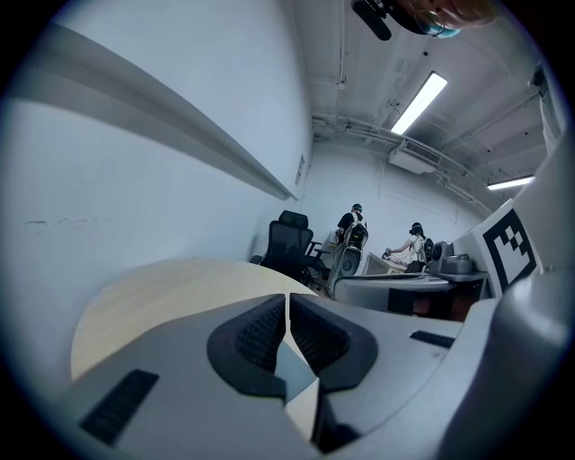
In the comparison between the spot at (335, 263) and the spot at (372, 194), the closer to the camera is the spot at (335, 263).
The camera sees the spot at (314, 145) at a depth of three hundred thirty-one centimetres.
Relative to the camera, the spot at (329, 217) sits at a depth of three hundred thirty-four centimetres.
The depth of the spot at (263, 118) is eighty-seven centimetres.
